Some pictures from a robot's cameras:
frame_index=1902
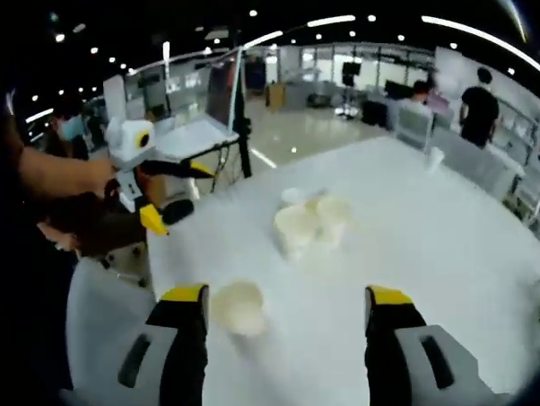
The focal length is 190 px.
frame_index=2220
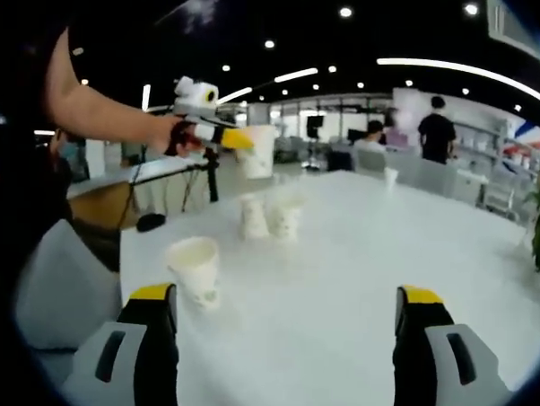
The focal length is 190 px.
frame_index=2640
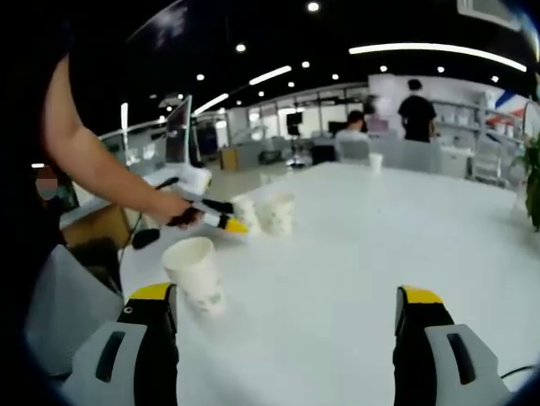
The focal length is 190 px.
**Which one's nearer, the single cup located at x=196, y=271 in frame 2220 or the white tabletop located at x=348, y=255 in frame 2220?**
The single cup

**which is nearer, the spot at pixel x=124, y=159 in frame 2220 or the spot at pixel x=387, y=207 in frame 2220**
The spot at pixel x=387, y=207 in frame 2220

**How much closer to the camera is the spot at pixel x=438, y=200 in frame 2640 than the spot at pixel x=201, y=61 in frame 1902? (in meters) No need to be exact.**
3.8 m

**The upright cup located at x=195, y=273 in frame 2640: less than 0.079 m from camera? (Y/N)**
N

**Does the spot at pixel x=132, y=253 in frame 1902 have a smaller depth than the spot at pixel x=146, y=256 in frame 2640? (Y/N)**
N

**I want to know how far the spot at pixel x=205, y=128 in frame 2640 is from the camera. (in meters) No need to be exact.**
About 5.4 m

